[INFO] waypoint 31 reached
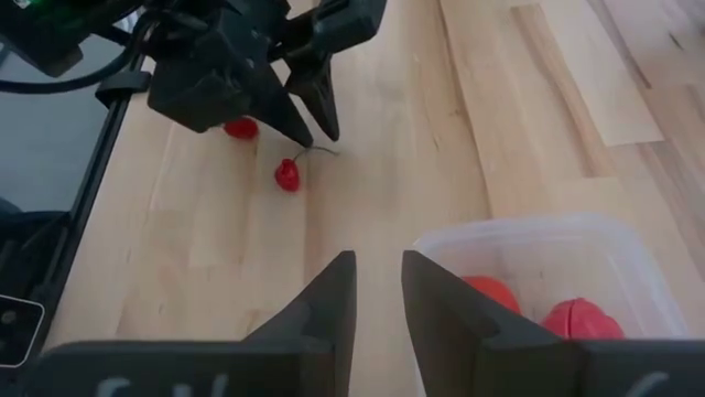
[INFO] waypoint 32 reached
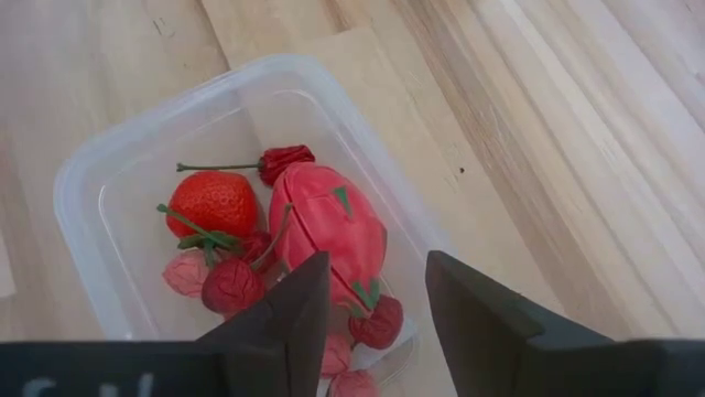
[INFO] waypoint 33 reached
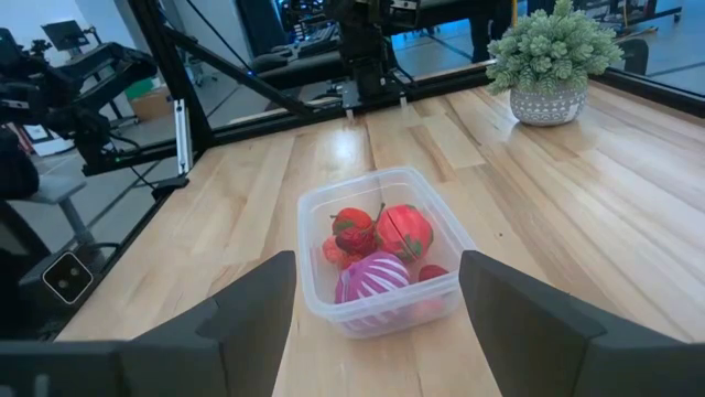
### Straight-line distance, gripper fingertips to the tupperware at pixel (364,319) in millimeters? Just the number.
144

